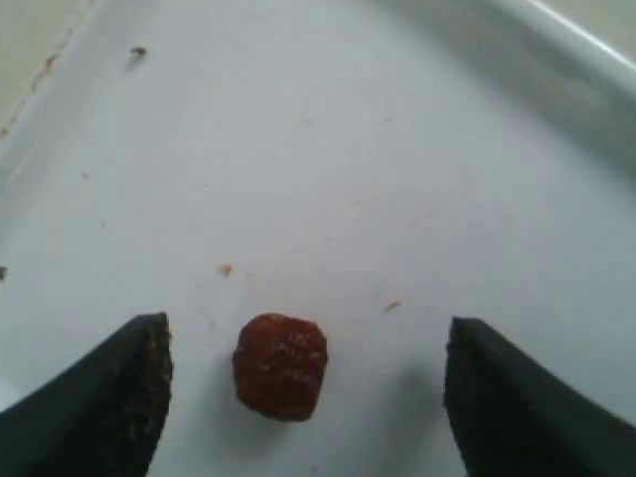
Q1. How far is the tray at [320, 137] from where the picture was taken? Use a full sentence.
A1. The tray at [320, 137] lies at roughly 5.6 inches from the camera.

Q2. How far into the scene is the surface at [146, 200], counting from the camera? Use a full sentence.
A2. The estimated depth of the surface at [146, 200] from the camera is 6.2 inches.

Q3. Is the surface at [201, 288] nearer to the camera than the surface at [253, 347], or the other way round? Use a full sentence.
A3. Out of the surface at [253, 347] and the surface at [201, 288], closest to the camera is the surface at [253, 347].

